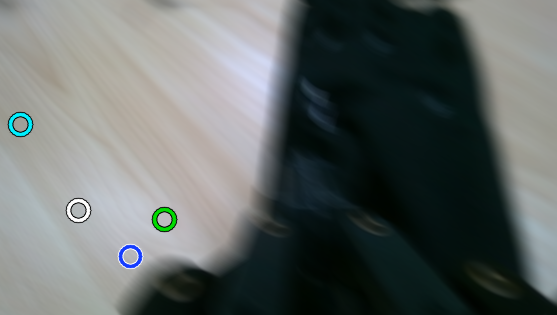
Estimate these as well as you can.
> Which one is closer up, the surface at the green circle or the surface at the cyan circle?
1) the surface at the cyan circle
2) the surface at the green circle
2)
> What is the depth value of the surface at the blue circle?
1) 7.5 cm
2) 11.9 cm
2)
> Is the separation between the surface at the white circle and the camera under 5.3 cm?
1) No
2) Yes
1)
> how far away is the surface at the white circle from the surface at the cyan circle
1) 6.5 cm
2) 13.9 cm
1)
